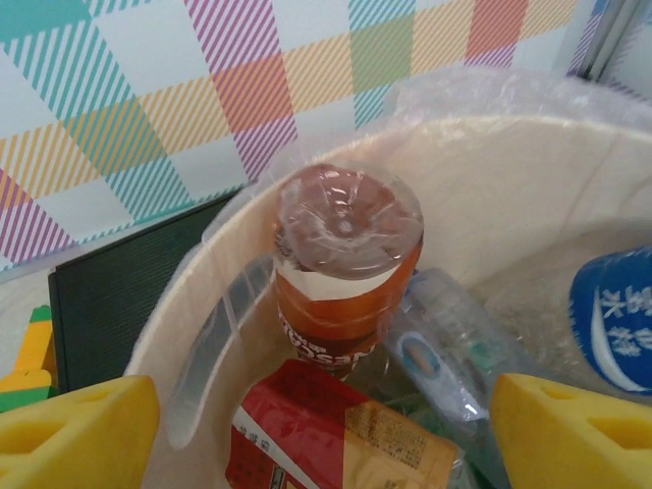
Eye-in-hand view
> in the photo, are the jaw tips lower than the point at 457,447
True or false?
False.
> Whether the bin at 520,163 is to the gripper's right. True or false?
True.
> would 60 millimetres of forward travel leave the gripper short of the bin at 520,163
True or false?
True.
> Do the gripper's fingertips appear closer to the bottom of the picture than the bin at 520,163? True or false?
True.
